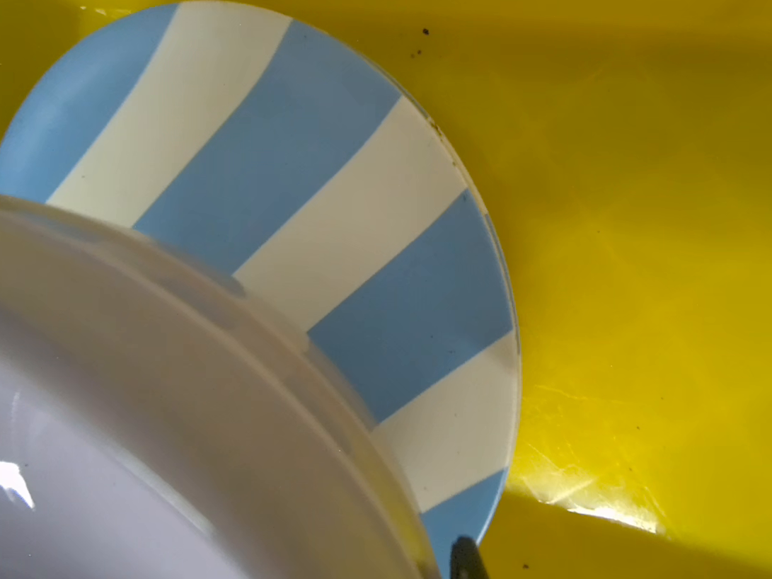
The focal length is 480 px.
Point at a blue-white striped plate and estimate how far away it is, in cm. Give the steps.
Pixel: (211, 129)
Endpoints: (79, 42), (518, 408)
Size in the image = √((518 - 79)² + (408 - 42)²) = 572 px
True size ≈ 16.9 cm
Depth = focal length · true size / size in the image = 480 · 16.9 / 572 = 14.2 cm
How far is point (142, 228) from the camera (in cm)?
15.8
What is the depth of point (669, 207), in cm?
15.5
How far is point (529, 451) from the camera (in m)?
0.179
